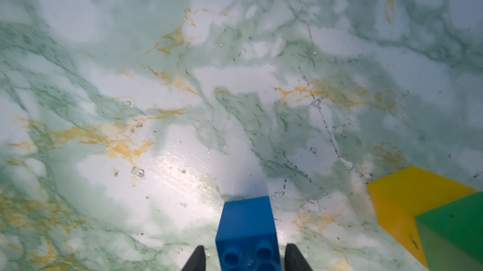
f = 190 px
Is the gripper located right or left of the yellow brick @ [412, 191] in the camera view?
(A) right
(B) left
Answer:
B
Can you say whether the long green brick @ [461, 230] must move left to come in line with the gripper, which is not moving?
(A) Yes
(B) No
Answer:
A
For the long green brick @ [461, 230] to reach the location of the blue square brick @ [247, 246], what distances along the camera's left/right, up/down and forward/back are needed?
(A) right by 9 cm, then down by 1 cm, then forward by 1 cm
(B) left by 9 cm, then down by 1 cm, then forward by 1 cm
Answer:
B
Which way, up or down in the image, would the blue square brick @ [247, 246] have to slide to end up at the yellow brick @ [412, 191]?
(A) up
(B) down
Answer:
A
